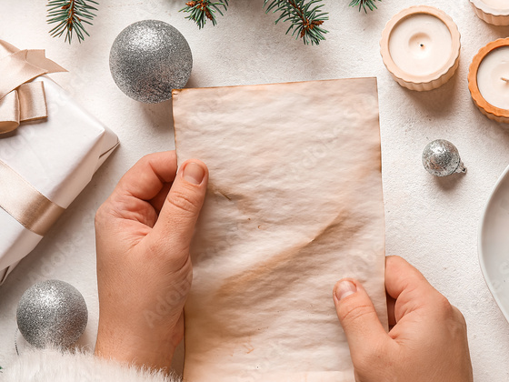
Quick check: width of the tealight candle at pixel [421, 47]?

5.8 centimeters

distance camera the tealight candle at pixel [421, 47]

54.2 centimeters

